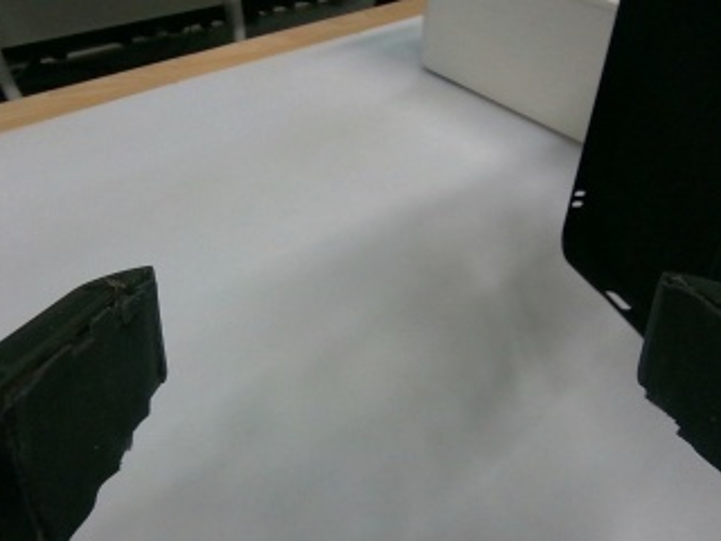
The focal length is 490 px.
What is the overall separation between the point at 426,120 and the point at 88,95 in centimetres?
29.5

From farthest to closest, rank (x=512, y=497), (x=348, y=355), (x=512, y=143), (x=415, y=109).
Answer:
(x=415, y=109) > (x=512, y=143) > (x=348, y=355) > (x=512, y=497)

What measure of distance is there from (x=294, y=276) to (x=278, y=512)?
11.5 centimetres

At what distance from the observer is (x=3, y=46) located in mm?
1358

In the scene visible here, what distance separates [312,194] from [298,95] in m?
0.135

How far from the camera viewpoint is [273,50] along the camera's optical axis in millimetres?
503

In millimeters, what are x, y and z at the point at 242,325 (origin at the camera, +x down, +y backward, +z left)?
(26, -227, 55)

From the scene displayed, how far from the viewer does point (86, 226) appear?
10.70 inches

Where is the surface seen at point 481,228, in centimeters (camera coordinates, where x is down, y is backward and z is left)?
(-2.4, -28.3, -6.9)

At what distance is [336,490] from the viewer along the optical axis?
176mm

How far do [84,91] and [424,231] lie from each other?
13.63 inches

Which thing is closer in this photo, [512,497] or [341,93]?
[512,497]

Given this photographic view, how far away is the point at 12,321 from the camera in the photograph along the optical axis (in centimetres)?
22.2

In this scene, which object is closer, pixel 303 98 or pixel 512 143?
pixel 512 143

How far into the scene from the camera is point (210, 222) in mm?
278

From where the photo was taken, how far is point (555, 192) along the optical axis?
0.310 metres

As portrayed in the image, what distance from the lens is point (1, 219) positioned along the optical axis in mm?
273
